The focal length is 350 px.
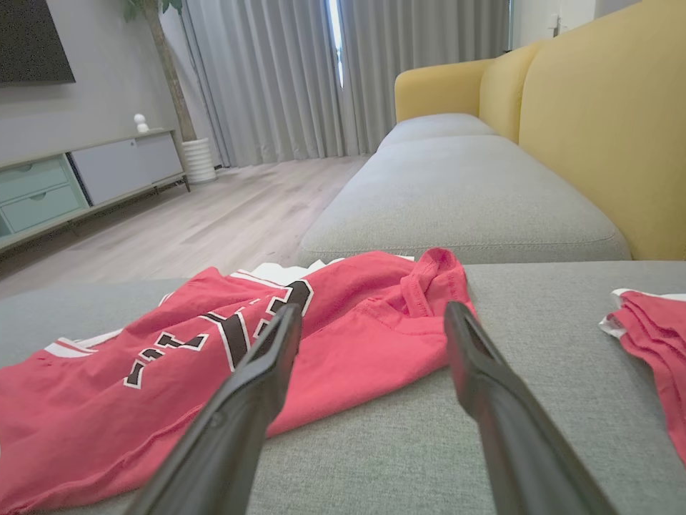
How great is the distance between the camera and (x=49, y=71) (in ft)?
7.36

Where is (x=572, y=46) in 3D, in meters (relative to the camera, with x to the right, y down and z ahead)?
(0.587, -0.542, 0.886)

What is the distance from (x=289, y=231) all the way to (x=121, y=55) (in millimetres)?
2270

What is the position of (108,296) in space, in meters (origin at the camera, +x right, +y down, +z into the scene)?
(-0.289, 0.049, 0.449)

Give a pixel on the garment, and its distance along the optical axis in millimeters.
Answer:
[197, 371], 238 millimeters

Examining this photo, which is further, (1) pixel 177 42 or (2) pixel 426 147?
(1) pixel 177 42

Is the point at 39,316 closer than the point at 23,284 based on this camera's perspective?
Yes

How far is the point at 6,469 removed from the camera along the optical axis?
20.0 centimetres

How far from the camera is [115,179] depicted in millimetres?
2304

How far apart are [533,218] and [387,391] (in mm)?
472

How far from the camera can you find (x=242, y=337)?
0.26 m

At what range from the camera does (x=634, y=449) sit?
0.17 metres

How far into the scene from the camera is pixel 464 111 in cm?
245.6

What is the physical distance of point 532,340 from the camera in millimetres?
253

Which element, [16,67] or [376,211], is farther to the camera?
[16,67]

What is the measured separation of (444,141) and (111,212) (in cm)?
248.2

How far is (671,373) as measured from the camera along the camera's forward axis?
17.2 centimetres

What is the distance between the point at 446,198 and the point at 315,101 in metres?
3.20
